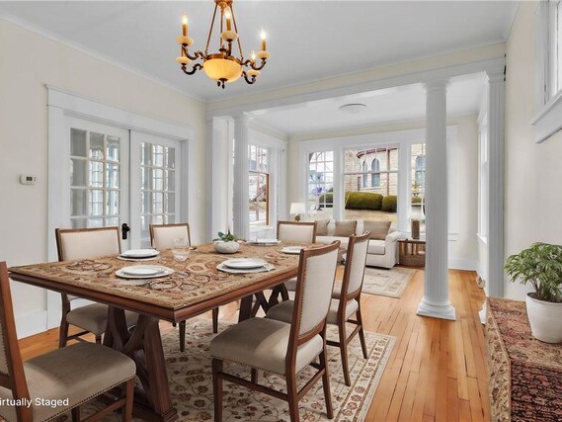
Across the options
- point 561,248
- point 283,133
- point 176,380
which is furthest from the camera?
point 283,133

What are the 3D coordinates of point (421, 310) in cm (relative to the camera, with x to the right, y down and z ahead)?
(147, 105, 324)

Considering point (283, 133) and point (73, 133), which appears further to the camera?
point (283, 133)

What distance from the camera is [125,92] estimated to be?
3.72 metres

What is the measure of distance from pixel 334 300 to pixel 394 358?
0.67 m

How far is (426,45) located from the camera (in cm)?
309

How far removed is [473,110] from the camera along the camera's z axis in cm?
511

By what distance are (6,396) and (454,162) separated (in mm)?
6113

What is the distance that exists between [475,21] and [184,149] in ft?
12.0

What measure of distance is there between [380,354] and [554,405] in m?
1.68

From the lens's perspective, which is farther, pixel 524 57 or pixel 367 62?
pixel 367 62

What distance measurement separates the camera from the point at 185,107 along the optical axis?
4.47 meters

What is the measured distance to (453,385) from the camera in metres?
1.96

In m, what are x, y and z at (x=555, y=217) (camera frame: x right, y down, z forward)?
(1.38, 0.03, 1.52)

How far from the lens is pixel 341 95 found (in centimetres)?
377

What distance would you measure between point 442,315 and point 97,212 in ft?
12.6

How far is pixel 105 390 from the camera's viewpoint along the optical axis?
4.32 feet

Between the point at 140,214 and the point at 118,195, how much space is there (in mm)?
361

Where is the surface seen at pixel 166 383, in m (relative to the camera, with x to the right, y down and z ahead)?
(-0.58, 0.88, 1.63)

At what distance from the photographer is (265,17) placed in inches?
106

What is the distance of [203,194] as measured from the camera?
4789 mm

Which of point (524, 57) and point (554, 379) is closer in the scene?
point (554, 379)

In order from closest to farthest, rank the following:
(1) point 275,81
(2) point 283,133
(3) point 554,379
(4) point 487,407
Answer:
1. (3) point 554,379
2. (4) point 487,407
3. (1) point 275,81
4. (2) point 283,133
